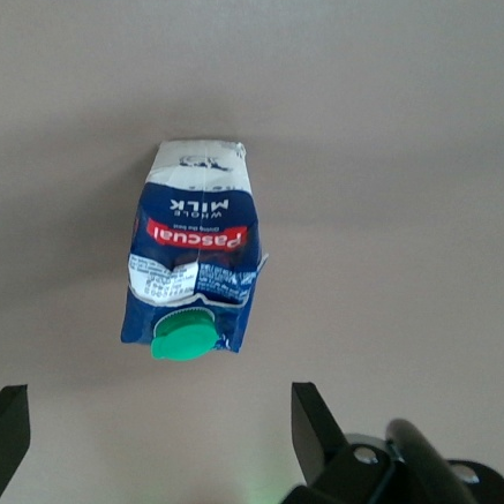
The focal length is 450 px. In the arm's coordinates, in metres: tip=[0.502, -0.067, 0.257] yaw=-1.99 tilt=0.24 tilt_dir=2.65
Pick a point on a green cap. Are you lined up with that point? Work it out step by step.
Green cap: pixel (185, 336)
Where the gripper would land: (168, 309)
Error right in the picture ≈ 0.008 m
Error up in the picture ≈ -0.017 m
Picture right, in the arm's axes = (cos(yaw), sin(yaw)) = (cos(-1.99), sin(-1.99)) = (-0.407, -0.913)
Picture up, in the arm's axes = (-sin(yaw), cos(yaw)) = (0.913, -0.407)
Move = error right * picture right + error up * picture up = 0.008 * (-0.407, -0.913) + (-0.017) * (0.913, -0.407) = (-0.019, 0.000) m
New position = tip + move = (0.502, -0.067) + (-0.019, 0.000) = (0.483, -0.067) m
Length of the move = sqrt((-0.019)^2 + 0.000^2) = 0.019 m
Lined up (within 0.02 m)? 0.019 < 0.02, so yes
